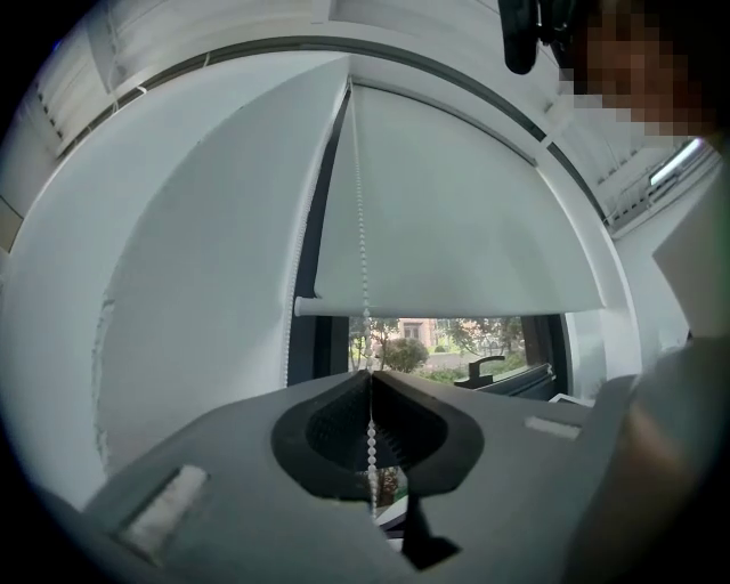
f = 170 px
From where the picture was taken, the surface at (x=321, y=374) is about 25 cm away.
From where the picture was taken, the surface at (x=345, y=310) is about 20 cm away.
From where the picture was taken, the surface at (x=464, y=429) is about 4 cm away.
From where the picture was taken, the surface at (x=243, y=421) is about 5 cm away.
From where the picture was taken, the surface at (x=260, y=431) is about 4 cm away.
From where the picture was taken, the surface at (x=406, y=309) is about 21 cm away.
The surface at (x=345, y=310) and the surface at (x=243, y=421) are 16 cm apart.
